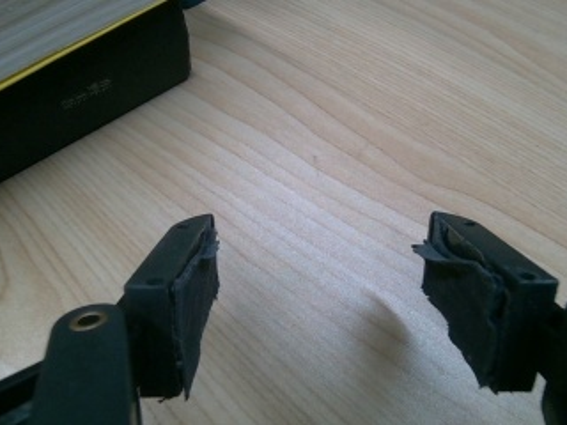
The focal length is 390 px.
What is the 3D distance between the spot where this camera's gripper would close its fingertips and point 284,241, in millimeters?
19

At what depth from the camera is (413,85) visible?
0.173 m

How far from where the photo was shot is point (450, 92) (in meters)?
0.171

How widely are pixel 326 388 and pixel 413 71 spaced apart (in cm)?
14.4

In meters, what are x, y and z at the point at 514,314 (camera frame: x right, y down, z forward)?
(0.039, 0.017, 0.064)

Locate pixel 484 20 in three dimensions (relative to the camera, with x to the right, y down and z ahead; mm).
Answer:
(109, -104, 205)

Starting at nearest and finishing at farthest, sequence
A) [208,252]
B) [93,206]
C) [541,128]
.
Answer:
[208,252] < [93,206] < [541,128]

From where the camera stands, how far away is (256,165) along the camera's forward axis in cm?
14.3

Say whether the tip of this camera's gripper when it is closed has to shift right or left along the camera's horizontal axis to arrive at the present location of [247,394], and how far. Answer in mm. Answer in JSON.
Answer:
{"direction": "left", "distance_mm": 20}

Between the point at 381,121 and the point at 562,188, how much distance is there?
74 mm

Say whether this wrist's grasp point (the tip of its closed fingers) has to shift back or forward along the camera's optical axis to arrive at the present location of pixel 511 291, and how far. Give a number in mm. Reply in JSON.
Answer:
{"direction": "back", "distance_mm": 49}

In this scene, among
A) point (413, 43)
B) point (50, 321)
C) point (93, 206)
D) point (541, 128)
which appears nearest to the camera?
point (50, 321)

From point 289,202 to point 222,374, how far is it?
0.195ft

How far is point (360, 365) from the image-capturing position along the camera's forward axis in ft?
0.353

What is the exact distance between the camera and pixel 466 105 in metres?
0.168

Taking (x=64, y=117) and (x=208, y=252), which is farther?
(x=64, y=117)

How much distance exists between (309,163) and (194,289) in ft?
0.274

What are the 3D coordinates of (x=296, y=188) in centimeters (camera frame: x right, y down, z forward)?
(0.5, -0.9, 13.9)

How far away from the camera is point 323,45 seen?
185mm

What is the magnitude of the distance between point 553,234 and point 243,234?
11.0cm

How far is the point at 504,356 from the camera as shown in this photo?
0.218 feet

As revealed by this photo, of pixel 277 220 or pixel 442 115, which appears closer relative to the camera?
pixel 277 220

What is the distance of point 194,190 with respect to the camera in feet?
0.446

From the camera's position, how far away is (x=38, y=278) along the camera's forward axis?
0.380 ft

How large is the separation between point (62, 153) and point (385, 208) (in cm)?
11.8

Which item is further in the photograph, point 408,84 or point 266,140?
point 408,84

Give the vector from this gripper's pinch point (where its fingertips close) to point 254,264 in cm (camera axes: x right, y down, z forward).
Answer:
(-2.0, 1.0, 1.0)
